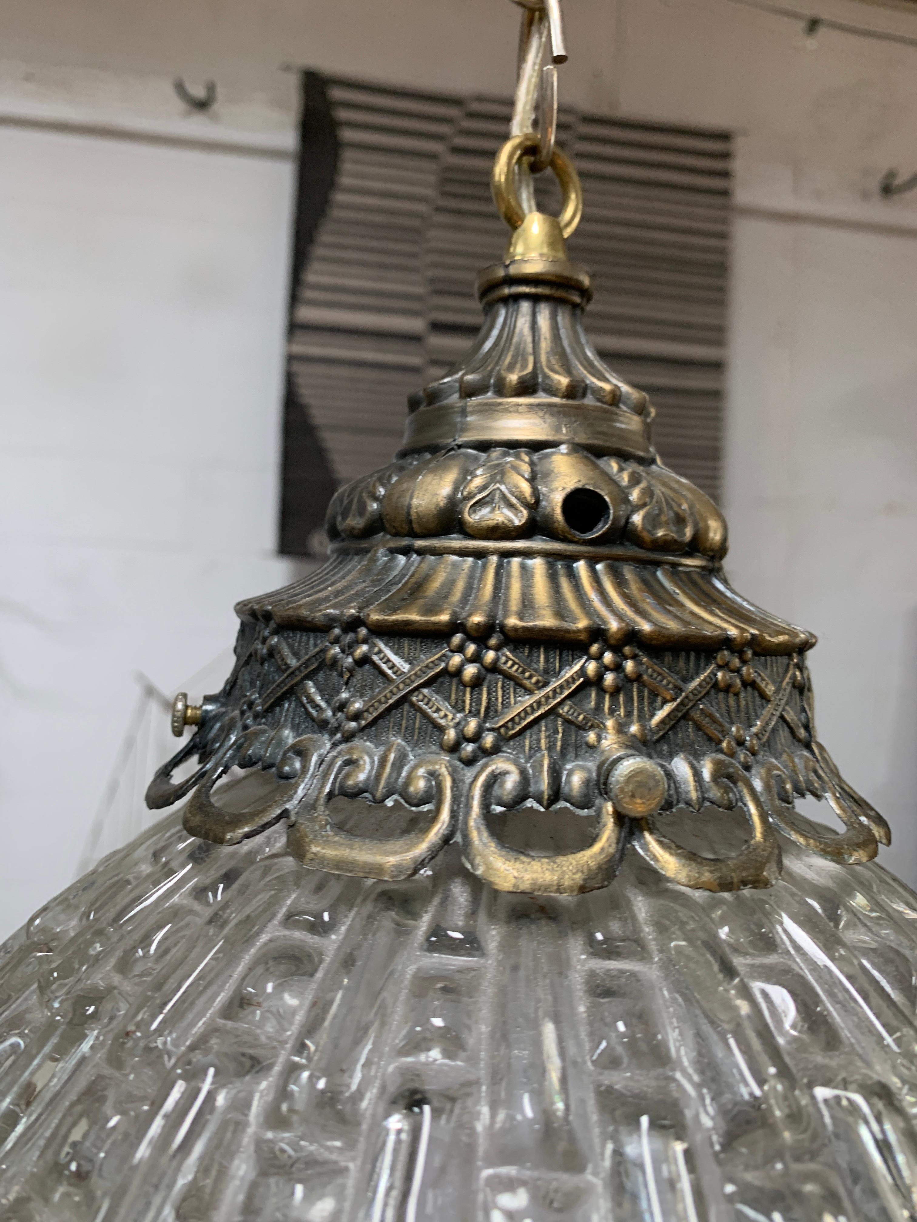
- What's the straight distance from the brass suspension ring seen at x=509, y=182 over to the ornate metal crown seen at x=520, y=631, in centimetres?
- 11.9 cm
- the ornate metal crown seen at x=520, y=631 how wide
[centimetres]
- 15.3 cm
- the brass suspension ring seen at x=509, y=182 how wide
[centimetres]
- 2.5 cm
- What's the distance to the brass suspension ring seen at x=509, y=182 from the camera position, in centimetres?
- 25.3 cm
